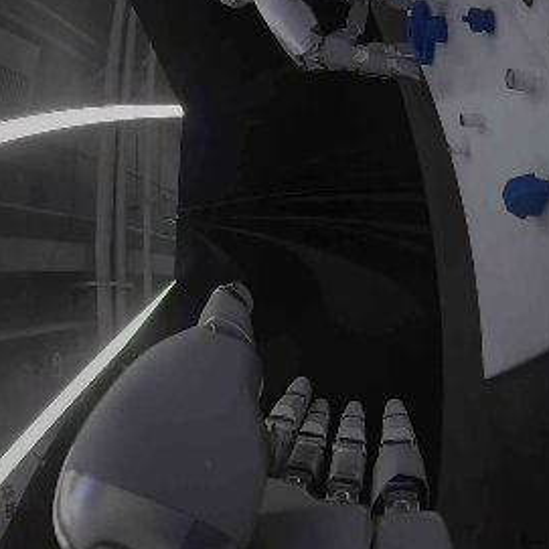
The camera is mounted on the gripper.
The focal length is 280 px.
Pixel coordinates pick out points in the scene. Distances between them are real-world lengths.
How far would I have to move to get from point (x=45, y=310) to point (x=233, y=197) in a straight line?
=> Roughly 153.3cm
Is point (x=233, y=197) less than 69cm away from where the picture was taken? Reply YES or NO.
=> NO
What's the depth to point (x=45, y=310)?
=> Roughly 155.7cm
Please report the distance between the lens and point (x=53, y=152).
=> Roughly 162.9cm
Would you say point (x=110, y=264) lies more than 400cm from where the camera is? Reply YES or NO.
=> NO
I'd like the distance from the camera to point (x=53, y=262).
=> Roughly 156.7cm
